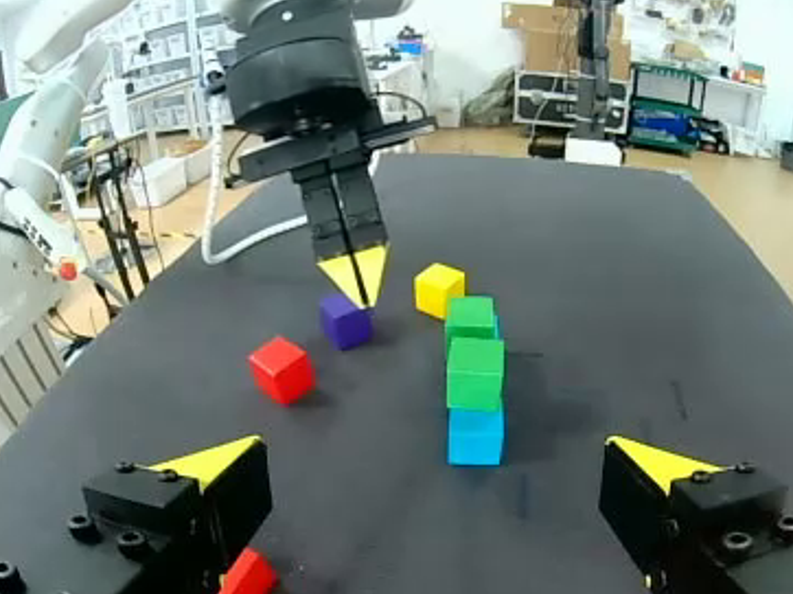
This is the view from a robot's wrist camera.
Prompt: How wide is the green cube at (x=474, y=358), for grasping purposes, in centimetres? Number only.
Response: 2.9

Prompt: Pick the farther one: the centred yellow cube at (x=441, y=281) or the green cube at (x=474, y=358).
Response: centred yellow cube

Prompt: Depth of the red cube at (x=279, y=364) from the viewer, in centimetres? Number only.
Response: 28.4

